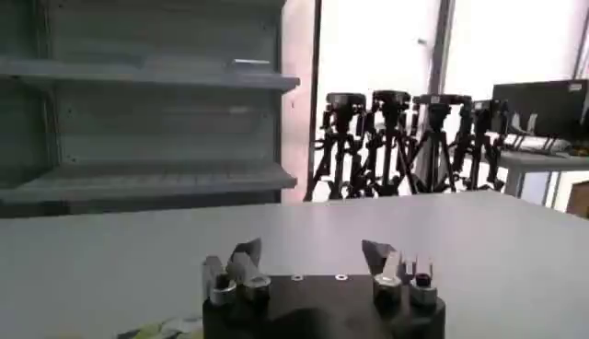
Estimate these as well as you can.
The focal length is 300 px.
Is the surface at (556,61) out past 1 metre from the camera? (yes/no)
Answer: yes
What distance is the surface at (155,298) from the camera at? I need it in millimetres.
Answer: 333 millimetres
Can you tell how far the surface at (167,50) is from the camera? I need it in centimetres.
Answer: 125.8 centimetres
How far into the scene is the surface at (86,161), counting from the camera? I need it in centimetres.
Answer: 121.2 centimetres
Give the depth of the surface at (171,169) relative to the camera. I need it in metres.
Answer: 1.196 metres
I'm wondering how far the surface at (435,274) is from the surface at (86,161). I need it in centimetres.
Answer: 132.2 centimetres
